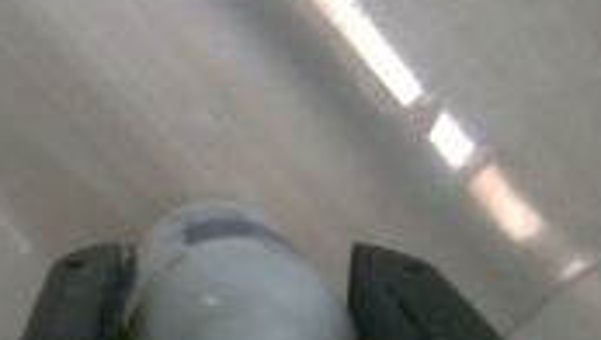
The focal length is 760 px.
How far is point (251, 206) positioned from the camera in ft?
0.47

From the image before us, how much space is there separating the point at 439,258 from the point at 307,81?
1.71 inches

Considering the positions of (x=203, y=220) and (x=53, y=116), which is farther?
(x=53, y=116)

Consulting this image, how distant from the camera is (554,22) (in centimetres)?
15.1

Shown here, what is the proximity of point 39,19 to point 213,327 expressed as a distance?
0.08m

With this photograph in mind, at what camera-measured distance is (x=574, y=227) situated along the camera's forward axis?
0.517 ft

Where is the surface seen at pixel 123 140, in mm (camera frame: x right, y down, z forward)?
(-33, -6, 141)

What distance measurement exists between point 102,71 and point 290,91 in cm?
3.5

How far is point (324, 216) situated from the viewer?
149mm

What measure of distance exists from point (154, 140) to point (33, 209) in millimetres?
27

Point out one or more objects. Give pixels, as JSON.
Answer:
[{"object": "clear plastic box", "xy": [557, 8]}]

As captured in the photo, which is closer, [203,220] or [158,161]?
[203,220]

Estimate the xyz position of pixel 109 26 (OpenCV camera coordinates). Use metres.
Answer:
(-0.035, -0.026, 0.138)

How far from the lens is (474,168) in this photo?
0.500 ft

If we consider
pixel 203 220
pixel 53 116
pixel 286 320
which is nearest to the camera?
pixel 286 320

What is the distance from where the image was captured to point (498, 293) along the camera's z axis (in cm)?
15.7

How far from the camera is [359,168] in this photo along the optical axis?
149 mm

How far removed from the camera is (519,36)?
0.15 m
